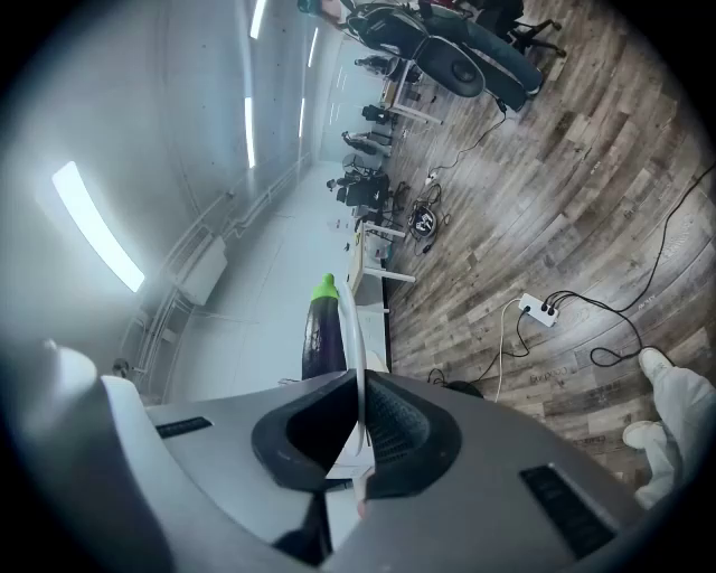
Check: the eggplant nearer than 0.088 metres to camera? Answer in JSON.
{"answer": false}
